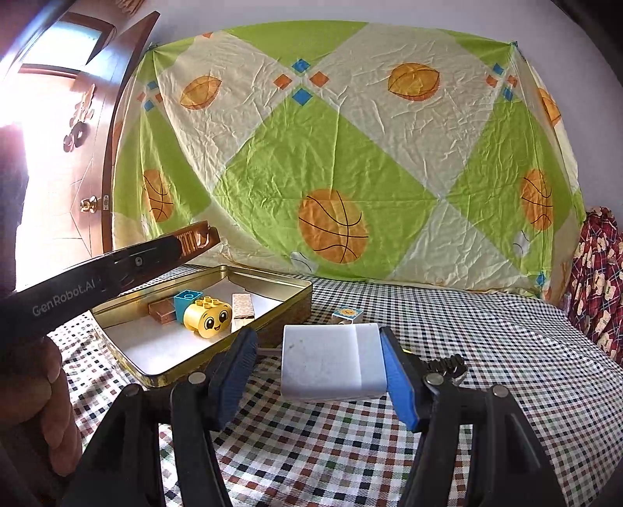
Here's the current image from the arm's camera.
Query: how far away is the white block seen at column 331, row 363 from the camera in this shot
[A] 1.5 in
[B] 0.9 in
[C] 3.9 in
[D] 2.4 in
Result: C
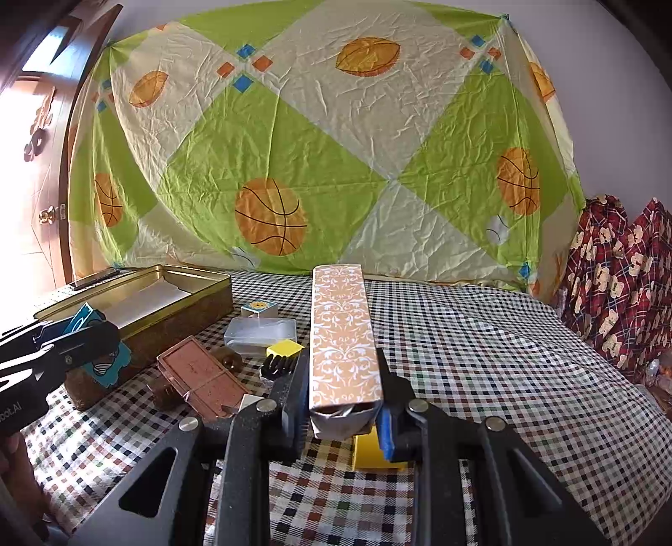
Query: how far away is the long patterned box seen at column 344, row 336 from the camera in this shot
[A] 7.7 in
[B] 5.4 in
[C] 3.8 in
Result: C
